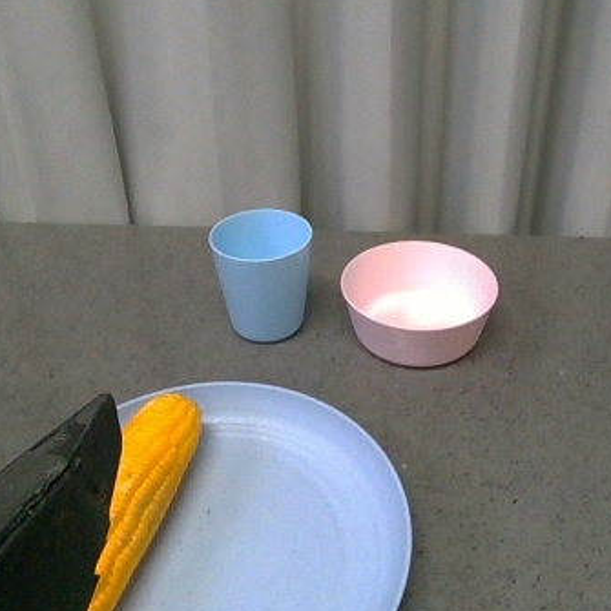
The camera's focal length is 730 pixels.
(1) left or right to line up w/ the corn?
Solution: left
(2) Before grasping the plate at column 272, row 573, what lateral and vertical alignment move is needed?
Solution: left by 4.7 centimetres, down by 27.5 centimetres
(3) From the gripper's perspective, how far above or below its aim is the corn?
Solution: down by 23.4 centimetres
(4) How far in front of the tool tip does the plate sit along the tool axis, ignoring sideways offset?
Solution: ~17.3 centimetres
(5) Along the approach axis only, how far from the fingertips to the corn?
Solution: ~23.6 centimetres
